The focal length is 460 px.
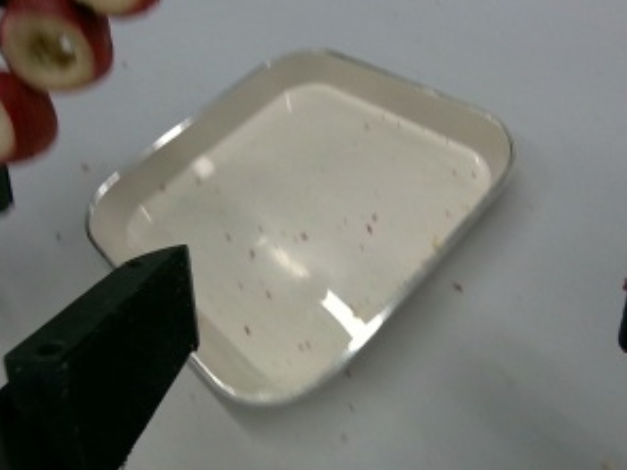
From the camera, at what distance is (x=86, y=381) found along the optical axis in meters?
0.07

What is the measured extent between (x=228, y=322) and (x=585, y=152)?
0.16 meters

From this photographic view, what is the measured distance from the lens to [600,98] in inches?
7.89

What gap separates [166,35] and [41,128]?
0.706 ft

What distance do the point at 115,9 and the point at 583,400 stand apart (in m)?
0.18

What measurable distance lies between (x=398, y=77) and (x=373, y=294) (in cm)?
10.9

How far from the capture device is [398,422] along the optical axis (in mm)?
147

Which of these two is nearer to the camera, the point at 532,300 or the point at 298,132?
the point at 532,300

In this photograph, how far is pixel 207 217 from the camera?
0.22 metres

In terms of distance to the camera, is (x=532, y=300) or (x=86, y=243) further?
(x=86, y=243)

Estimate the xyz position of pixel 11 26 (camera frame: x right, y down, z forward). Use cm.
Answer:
(-8.8, -6.1, 14.4)

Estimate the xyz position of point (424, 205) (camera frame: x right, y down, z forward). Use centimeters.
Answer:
(4.7, -1.2, 18.9)

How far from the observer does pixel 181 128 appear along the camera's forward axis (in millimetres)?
240

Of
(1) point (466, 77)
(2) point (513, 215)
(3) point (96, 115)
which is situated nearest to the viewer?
(2) point (513, 215)

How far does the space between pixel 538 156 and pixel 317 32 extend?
0.556 ft

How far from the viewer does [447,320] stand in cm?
16.1

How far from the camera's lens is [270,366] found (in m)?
0.17

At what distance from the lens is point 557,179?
182mm

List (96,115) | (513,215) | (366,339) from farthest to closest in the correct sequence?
1. (96,115)
2. (513,215)
3. (366,339)

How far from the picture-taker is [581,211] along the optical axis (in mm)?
170

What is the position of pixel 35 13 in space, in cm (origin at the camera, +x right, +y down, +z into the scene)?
(-8.0, -6.4, 14.2)

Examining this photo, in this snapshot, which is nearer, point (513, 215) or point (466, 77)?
point (513, 215)

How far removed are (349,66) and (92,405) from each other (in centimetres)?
20.9
